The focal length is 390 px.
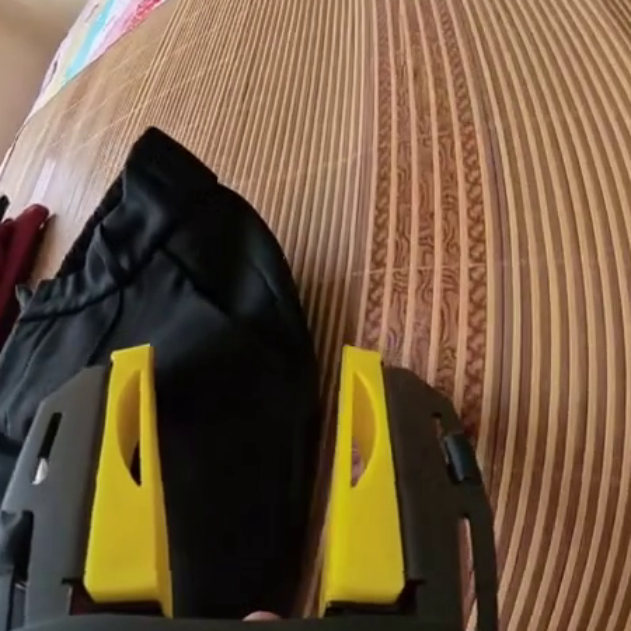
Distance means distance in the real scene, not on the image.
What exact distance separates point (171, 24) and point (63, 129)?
329mm

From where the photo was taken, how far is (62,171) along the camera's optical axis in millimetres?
581

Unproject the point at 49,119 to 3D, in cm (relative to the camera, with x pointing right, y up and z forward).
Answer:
(-64.0, 52.0, 77.5)

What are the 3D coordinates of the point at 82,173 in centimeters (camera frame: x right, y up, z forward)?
(-35.6, 23.5, 52.5)

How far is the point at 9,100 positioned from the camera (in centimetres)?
127.9

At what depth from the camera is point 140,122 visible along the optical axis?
18.34 inches

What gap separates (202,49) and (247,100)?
194mm

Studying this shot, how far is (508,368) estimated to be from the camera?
16.7cm

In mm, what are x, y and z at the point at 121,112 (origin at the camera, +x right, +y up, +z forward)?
(-286, 325, 519)

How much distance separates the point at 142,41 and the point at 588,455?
33.62 inches

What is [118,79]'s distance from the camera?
589mm

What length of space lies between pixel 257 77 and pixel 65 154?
1.554 feet

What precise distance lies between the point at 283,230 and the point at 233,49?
0.994 feet

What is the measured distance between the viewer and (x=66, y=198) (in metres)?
0.529

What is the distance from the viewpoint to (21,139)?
904 mm

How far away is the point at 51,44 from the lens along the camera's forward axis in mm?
1393

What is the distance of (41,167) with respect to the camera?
0.675m
